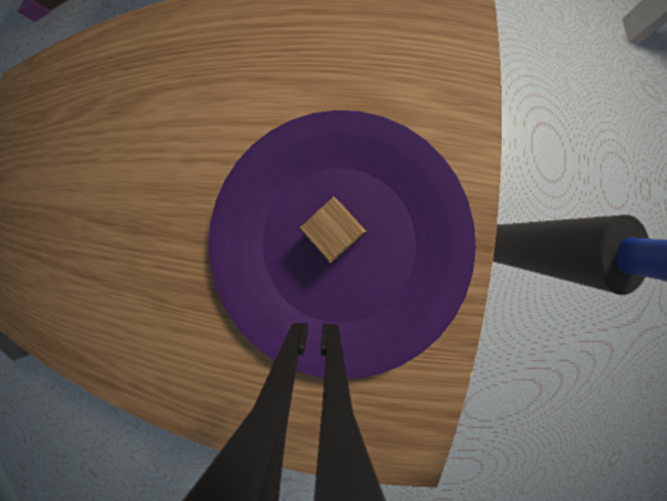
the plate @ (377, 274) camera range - 30.3 centimetres
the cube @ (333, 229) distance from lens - 26.7 centimetres
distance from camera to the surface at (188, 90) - 32.8 centimetres
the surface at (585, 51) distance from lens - 94.3 centimetres
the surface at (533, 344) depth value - 106.1 centimetres
